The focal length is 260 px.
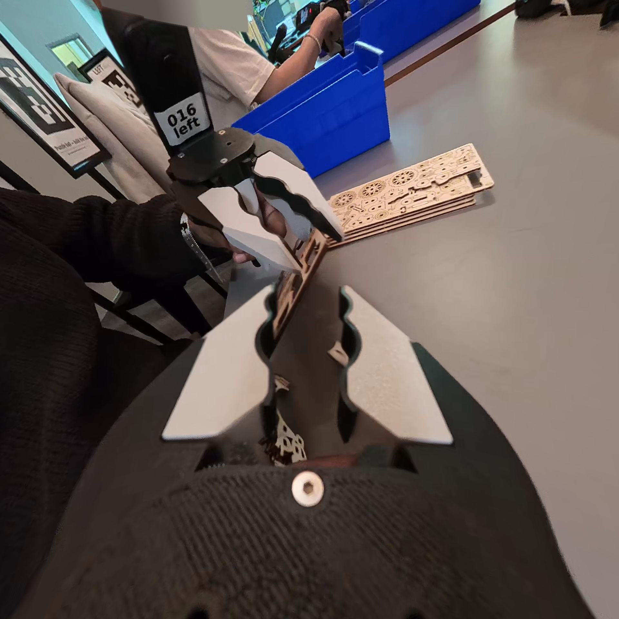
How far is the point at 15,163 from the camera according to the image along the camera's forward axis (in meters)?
2.280

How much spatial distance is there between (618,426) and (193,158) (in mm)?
307

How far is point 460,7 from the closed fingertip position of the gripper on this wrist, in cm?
88.9

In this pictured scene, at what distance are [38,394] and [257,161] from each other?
253 millimetres

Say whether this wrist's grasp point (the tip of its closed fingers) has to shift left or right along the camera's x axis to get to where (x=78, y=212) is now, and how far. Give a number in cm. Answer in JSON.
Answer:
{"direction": "left", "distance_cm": 28.7}

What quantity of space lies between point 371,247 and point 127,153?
0.968 metres

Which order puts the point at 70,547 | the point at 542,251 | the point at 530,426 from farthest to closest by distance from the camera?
the point at 542,251 → the point at 530,426 → the point at 70,547

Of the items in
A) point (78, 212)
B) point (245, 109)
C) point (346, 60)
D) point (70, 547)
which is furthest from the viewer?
point (245, 109)

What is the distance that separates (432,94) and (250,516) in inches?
23.45

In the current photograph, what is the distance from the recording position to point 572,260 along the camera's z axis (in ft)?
0.566

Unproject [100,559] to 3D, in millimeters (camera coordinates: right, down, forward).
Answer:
(-33, 40, 41)

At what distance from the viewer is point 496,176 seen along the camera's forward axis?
251mm

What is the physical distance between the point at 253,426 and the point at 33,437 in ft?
0.774

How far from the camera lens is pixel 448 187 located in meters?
0.259

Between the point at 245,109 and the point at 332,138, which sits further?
the point at 245,109

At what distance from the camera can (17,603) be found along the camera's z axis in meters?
0.162

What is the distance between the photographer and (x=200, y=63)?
76.1 centimetres

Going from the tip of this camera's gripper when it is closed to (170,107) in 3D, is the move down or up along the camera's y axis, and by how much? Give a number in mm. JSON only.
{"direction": "up", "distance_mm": 131}

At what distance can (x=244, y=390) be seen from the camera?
2.91 inches

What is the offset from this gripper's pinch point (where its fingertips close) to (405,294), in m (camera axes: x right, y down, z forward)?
(0.080, 0.002, 0.063)

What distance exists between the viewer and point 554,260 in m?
0.178

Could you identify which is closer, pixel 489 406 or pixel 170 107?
pixel 489 406

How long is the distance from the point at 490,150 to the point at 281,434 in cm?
34.8

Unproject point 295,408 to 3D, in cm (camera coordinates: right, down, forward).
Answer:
(-1.1, 7.6, 19.9)

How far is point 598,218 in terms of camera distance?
182 mm

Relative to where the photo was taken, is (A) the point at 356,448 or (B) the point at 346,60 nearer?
(A) the point at 356,448

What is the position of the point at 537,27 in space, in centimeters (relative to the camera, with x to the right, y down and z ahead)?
(35.8, -44.3, 40.7)
